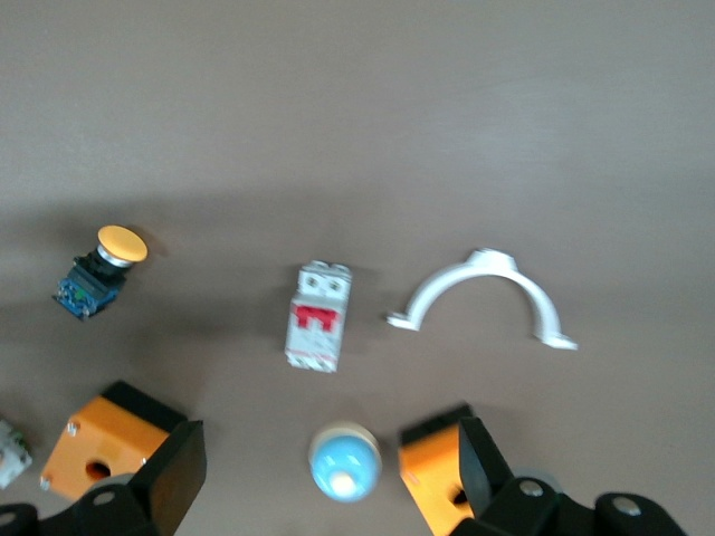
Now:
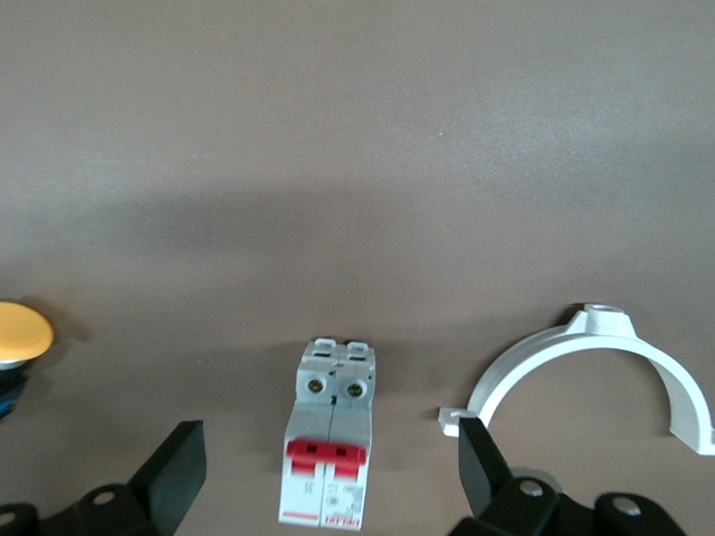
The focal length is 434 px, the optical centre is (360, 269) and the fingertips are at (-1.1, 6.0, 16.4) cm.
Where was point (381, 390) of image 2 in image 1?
[352, 298]
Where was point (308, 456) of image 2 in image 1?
[305, 313]
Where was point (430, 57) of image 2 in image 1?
[393, 89]
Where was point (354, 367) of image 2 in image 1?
[336, 274]
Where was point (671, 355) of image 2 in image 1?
[535, 282]
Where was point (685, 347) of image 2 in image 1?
[544, 278]
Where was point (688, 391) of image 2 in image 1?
[545, 306]
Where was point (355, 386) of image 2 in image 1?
[336, 284]
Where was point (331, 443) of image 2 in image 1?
[319, 308]
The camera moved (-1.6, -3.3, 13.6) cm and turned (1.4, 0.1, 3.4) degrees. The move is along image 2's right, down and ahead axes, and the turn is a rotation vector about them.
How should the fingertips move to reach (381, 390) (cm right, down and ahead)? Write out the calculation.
Same point in image 1: (352, 298)
Lens distortion: small
With the camera's turn undone = (352, 298) rotated by (-1.4, -0.1, -3.4) degrees = (353, 309)
Disparity in y = 309 − 390 = -81 px
Pixels from centre = 309 − 269 = 40 px
Depth = (focal length × move down − pixels from centre × move ahead) ÷ disparity = (434 × (-3.3) − 40 × 13.6) ÷ (-81) = (-1432.2 − 544) ÷ (-81) = -1976.2 ÷ (-81) = 24.4 cm
Right of the camera = (x − centre x) × depth ÷ focal length = (381 − 360) × 24.4 ÷ 434 = 1.2 cm
Down from the camera = (y − centre y) × depth ÷ focal length = (390 − 269) × 24.4 ÷ 434 = 6.8 cm
Offset = (right, down, depth) − fingertips = (1.2, 6.8, 24.4) − (-1.1, 6.0, 16.4) = (2.3, 0.8, 8.0) cm
If I closed now, would that point be between the fingertips? no
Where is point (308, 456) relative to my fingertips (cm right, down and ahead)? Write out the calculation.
Same point in image 1: (305, 313)
Lens distortion: small
With the camera's turn undone = (305, 313) rotated by (-1.4, -0.1, -3.4) degrees = (307, 327)
Disparity in y = 327 − 456 = -129 px
Pixels from centre = 327 − 269 = 58 px
Depth = (focal length × move down − pixels from centre × move ahead) ÷ disparity = (434 × (-3.3) − 58 × 13.6) ÷ (-129) = (-1432.2 − 788.8) ÷ (-129) = -2221 ÷ (-129) = 17.2 cm
Right of the camera = (x − centre x) × depth ÷ focal length = (308 − 360) × 17.2 ÷ 434 = -2.1 cm
Down from the camera = (y − centre y) × depth ÷ focal length = (456 − 269) × 17.2 ÷ 434 = 7.4 cm
Offset = (right, down, depth) − fingertips = (-2.1, 7.4, 17.2) − (-1.1, 6.0, 16.4) = (-1.0, 1.4, 0.8) cm
If I closed now, would that point be between the fingertips? maybe
